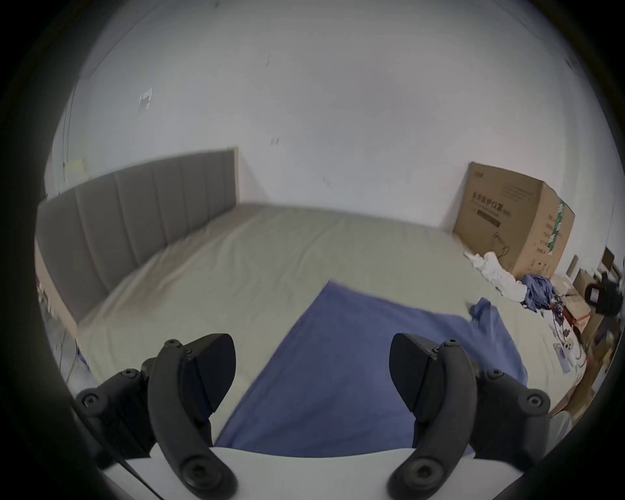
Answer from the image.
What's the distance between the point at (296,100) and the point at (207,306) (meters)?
about 1.117m
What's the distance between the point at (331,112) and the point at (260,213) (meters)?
about 0.712m
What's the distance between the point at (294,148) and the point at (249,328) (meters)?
about 1.003m
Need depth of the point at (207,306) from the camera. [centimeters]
about 38.9cm
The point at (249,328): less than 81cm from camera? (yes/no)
yes
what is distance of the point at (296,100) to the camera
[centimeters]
about 84.3cm
